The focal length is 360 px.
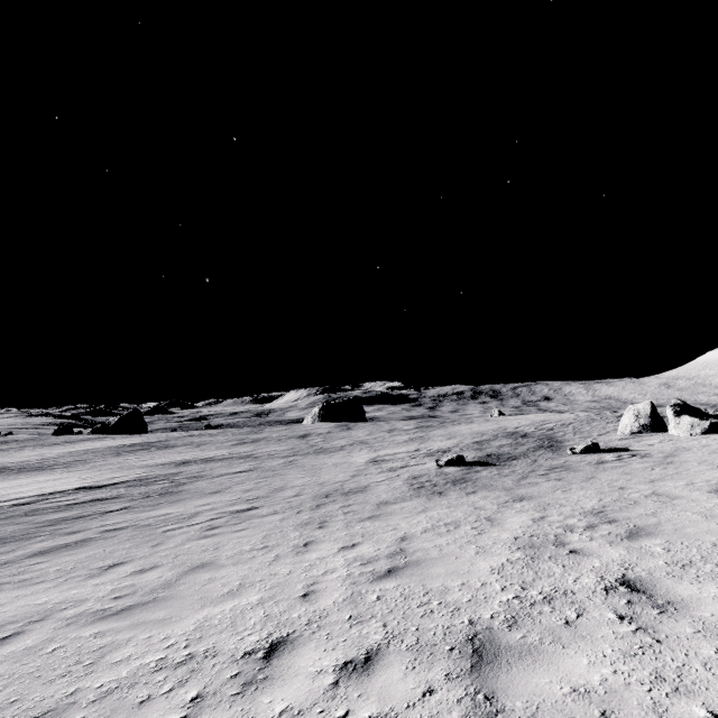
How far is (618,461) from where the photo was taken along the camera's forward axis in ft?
48.5

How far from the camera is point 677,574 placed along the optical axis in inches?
169

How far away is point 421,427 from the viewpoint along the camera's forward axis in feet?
150

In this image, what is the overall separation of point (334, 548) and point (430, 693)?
484 centimetres

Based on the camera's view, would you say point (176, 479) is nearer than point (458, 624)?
No

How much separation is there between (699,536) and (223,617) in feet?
23.1

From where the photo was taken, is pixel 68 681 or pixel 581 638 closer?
pixel 581 638

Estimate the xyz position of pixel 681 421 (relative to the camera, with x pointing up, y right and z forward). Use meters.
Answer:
(-3.76, 19.48, 21.69)

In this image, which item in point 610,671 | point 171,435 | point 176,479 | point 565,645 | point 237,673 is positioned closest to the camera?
point 610,671

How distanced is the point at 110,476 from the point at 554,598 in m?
27.3

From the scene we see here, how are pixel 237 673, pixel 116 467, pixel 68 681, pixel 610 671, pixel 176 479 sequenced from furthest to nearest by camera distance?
pixel 116 467
pixel 176 479
pixel 68 681
pixel 237 673
pixel 610 671

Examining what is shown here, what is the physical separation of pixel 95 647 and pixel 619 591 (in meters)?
6.32

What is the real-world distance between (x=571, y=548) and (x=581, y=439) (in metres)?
22.7

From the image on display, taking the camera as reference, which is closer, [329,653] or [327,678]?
[327,678]

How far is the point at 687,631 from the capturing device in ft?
10.5

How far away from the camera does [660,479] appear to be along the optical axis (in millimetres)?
10320

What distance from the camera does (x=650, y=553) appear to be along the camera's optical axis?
5043 millimetres

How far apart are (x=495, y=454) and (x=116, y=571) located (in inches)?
752

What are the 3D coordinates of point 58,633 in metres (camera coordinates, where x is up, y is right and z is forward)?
(-3.77, -4.13, 4.94)

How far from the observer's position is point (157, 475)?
22609mm

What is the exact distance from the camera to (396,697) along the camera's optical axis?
2938 millimetres

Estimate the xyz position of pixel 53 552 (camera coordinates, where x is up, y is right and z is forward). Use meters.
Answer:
(-4.91, -7.76, 9.12)

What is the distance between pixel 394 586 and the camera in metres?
5.13
